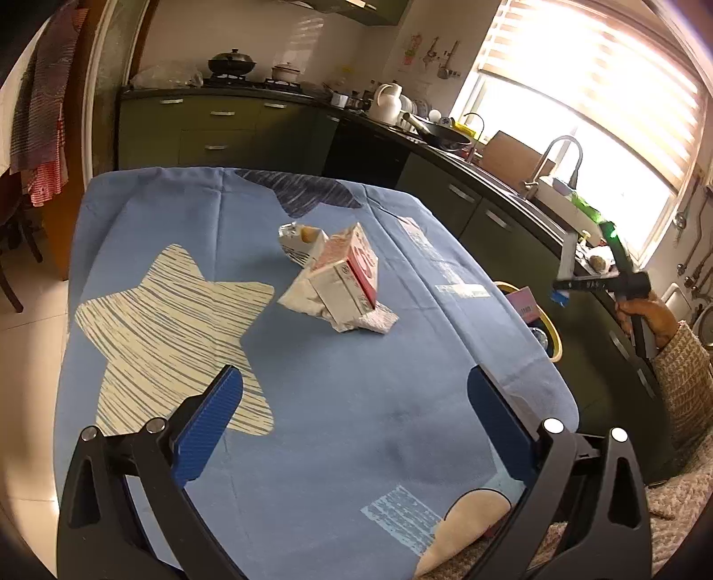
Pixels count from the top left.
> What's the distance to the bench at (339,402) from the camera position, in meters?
approximately 0.203 meters
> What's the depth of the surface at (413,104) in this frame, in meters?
approximately 1.414 meters
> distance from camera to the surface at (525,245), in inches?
approximately 30.4 inches
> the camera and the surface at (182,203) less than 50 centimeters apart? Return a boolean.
true
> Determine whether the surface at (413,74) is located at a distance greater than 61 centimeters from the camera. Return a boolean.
true
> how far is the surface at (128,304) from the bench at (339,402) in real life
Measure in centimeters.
approximately 21.1 centimeters
